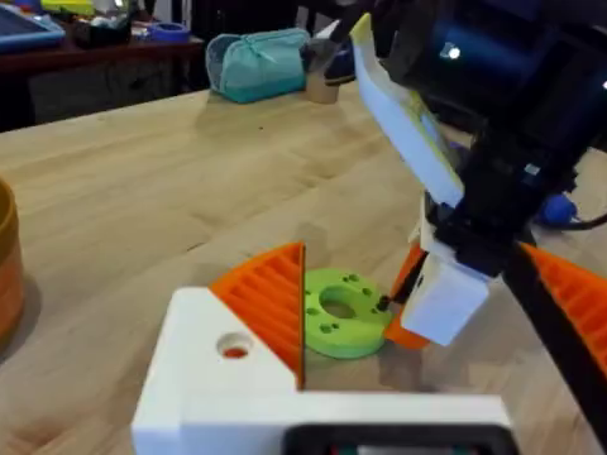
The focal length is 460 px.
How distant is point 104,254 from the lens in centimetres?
40.8

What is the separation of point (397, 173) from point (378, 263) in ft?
0.69

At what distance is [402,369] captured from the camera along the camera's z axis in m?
0.35

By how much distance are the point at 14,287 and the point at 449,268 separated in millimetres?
277

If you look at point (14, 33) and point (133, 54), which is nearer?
point (14, 33)

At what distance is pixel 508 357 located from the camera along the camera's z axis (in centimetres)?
38.0

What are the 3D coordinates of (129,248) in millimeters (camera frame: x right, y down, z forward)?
(-160, 19, 419)

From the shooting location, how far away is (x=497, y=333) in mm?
400

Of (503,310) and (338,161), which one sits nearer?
(503,310)

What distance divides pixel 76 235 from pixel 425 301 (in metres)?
0.32

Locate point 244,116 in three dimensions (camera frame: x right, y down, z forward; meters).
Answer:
(-0.091, -0.171, 0.712)

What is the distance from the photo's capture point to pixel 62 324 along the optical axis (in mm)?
338

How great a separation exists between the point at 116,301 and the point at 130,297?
1.1 centimetres

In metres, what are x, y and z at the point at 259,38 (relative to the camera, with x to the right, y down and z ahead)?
(-0.072, -0.312, 0.763)

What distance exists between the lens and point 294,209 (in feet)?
1.70

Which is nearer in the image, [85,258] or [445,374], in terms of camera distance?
[445,374]

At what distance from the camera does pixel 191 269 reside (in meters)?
0.41

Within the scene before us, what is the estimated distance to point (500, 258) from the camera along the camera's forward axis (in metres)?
0.27

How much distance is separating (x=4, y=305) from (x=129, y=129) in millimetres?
378

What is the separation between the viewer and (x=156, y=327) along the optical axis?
13.74 inches

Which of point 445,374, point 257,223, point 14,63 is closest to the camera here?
point 445,374

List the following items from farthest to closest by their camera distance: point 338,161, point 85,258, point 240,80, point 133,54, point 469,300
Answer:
point 133,54 > point 240,80 > point 338,161 > point 85,258 > point 469,300

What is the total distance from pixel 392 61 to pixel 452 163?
7.0 centimetres
